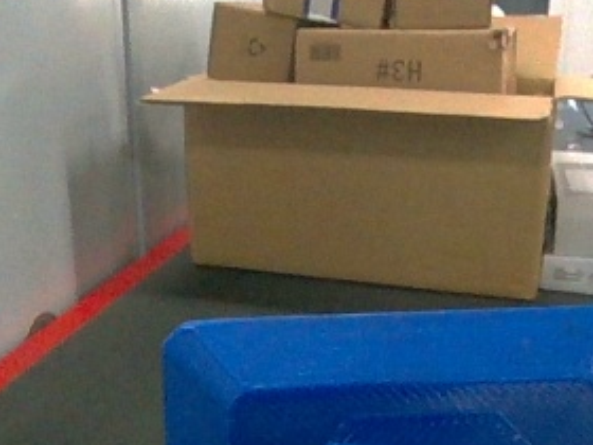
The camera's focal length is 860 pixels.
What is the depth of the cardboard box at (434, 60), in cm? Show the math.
Physical size ≈ 26.7 cm
Edge pixels: (297, 60), (513, 60)
Size in pixels = 513 − 297 = 216 px
Distance from the camera = focal length × physical size / size in pixels = 860 × 26.7 / 216 = 106.3 cm
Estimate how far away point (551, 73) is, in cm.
124.1
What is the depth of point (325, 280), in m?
1.146
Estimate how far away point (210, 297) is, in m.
1.082
